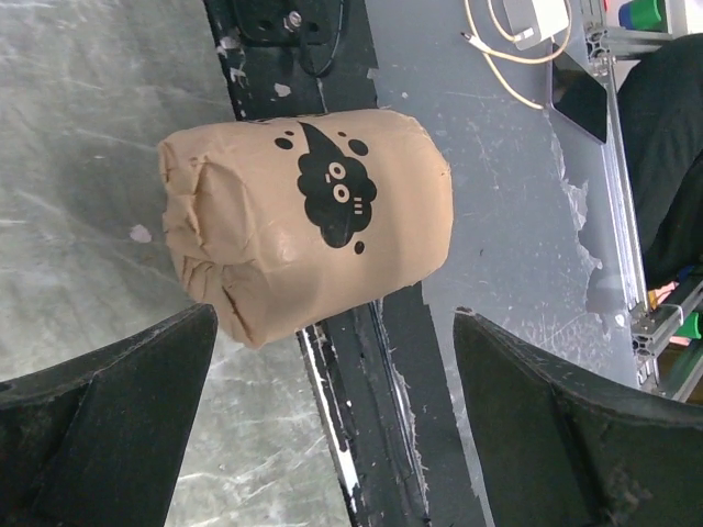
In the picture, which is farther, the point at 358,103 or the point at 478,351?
the point at 358,103

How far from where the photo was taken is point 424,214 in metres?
0.21

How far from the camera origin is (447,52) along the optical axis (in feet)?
1.24

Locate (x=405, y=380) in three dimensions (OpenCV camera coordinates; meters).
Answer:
(0.043, 0.089, 0.334)

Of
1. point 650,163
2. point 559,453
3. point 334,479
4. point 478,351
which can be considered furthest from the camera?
point 650,163

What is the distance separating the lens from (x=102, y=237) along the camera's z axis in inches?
8.51

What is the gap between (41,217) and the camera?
0.20 meters

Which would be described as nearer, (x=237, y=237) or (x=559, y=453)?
(x=559, y=453)

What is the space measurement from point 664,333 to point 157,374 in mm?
719

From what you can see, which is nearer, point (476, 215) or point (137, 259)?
point (137, 259)

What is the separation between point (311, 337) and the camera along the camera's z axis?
11.35 inches

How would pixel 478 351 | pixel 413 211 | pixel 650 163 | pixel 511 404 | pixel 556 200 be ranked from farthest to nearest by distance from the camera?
pixel 650 163 > pixel 556 200 > pixel 413 211 > pixel 478 351 > pixel 511 404

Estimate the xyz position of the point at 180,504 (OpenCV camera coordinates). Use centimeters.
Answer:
(-9.4, 13.2, 23.6)

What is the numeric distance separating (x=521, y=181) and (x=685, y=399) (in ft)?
1.63

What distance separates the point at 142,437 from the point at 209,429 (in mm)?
162

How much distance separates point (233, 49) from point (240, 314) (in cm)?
17.0

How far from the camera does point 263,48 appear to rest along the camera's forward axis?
0.27 meters

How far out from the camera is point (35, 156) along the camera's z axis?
7.87 inches

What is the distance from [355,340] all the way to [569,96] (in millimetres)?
404

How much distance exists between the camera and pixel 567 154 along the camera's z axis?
50.3cm

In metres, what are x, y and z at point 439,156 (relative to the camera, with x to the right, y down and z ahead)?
(0.047, -0.057, 0.225)

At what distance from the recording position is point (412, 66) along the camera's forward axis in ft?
1.15

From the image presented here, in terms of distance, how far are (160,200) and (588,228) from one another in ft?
1.64
